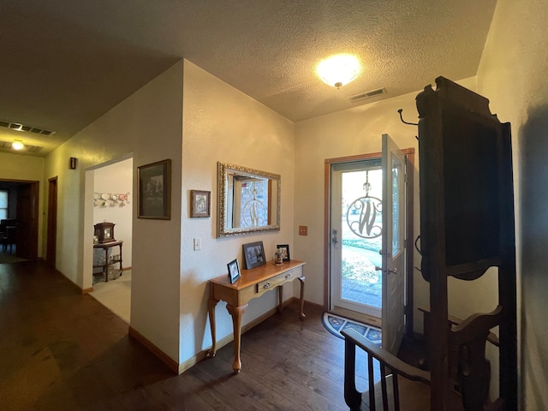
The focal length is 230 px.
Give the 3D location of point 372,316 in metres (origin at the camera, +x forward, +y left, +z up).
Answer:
(2.74, -1.19, -1.33)

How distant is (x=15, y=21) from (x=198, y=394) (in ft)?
9.60

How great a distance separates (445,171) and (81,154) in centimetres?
479

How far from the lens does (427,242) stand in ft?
2.27

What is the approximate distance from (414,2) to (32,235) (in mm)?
8416

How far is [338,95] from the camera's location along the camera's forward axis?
8.39 ft

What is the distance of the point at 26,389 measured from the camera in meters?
1.72

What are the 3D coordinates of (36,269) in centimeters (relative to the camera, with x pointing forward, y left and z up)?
(487, 507, -136)

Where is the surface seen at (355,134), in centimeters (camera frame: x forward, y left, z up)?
(284, -102, 89)

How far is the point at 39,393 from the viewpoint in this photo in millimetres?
1686

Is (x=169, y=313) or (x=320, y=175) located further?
(x=320, y=175)

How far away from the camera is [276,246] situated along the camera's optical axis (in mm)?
2924

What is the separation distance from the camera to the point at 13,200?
839 centimetres

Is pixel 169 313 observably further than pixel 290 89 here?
No

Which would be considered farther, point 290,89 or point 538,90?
point 290,89

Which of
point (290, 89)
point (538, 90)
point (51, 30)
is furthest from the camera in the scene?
point (290, 89)

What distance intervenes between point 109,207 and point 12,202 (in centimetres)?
716

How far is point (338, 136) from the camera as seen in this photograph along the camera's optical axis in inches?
117

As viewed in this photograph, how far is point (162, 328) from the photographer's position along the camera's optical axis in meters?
2.07

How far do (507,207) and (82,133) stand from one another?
508 cm

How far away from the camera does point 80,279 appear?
12.0 feet

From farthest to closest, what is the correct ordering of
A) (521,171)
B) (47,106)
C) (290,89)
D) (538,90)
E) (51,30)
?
(47,106) > (290,89) > (51,30) > (521,171) > (538,90)

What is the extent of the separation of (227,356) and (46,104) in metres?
3.66
